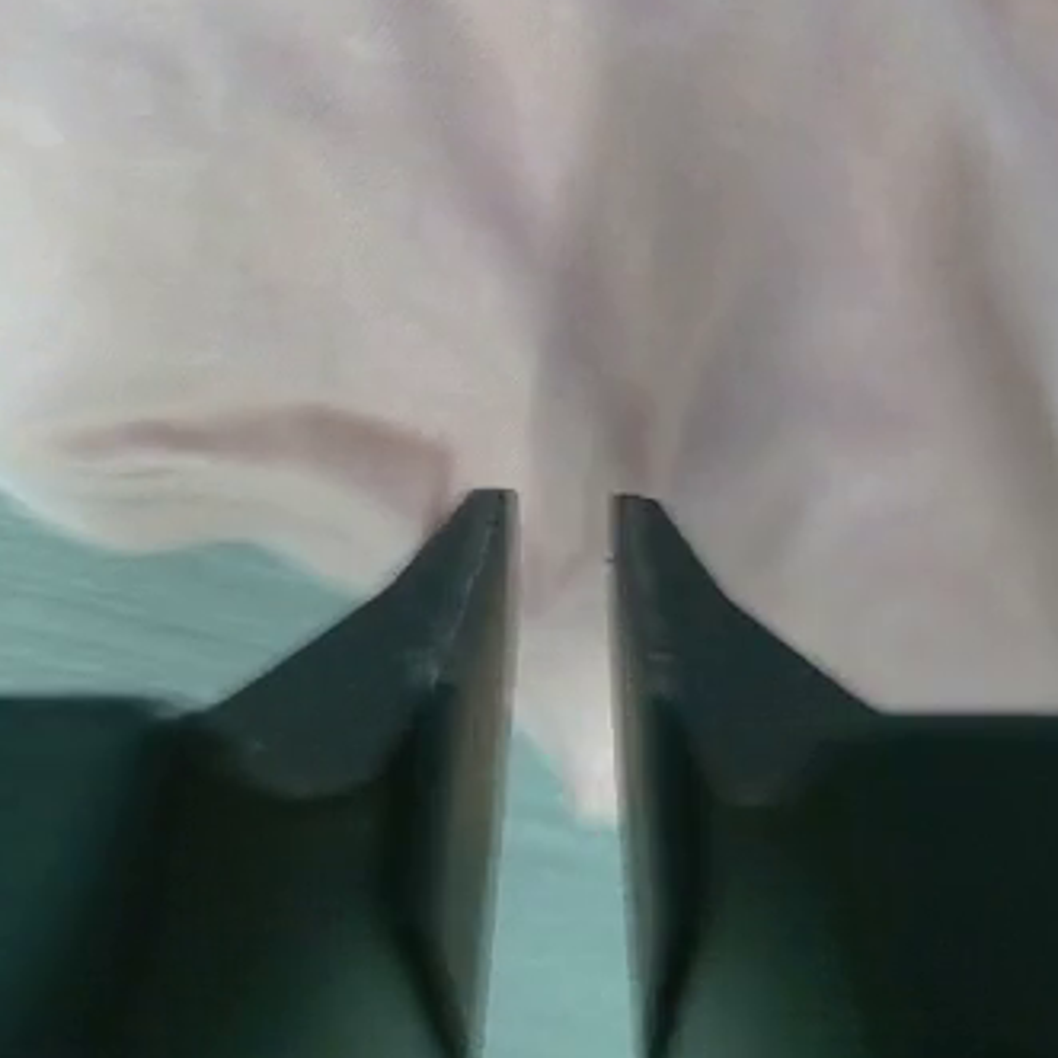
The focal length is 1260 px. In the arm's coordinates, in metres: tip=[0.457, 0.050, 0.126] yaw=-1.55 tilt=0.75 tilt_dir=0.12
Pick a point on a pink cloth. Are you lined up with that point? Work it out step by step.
Pink cloth: at (941, 97)
Going straight down, the gripper lands at: (574, 481)
Offset right in the image ≈ 0.046 m
Offset up in the image ≈ 0.051 m
Image right, in the arm's axes = (cos(yaw), sin(yaw)) = (cos(-1.55), sin(-1.55)) = (0.021, -1.000)
Image up, in the arm's axes = (-sin(yaw), cos(yaw)) = (1.000, 0.021)
Move = offset right * image right + offset up * image up = 0.046 * (0.021, -1.000) + 0.051 * (1.000, 0.021) = (0.052, -0.045) m
Target = tip + move = (0.457, 0.050) + (0.052, -0.045) = (0.509, 0.005) m
Length of the move = sqrt(0.052^2 + (-0.045)^2) = 0.069 m
Lined up (within 0.02 m)? 0.069 >= 0.02, so no
